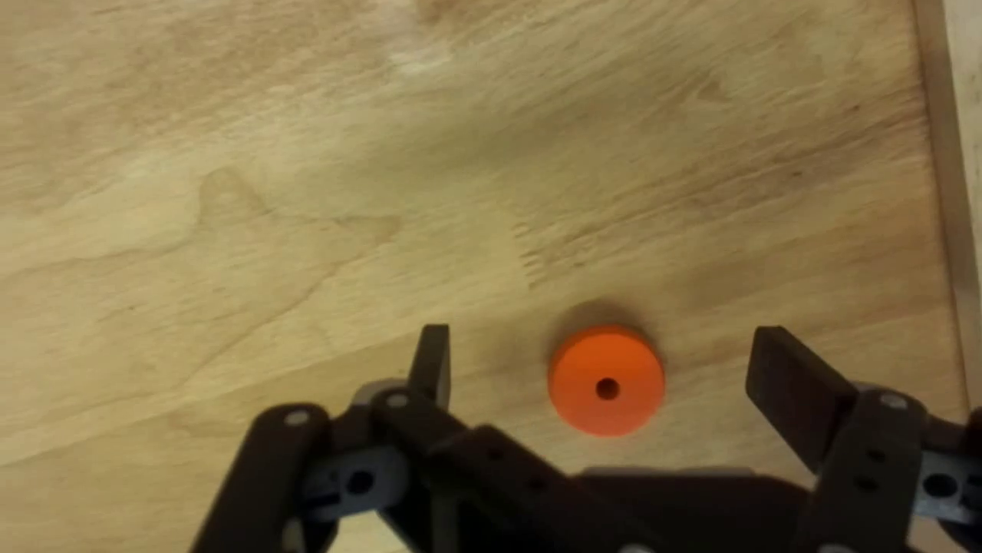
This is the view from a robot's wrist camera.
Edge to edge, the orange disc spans 3.6 cm.
